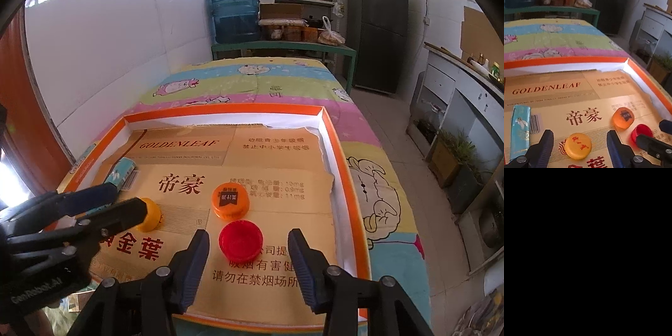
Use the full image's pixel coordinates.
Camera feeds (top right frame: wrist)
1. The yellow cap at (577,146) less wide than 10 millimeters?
No
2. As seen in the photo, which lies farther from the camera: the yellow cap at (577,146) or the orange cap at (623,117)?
The orange cap
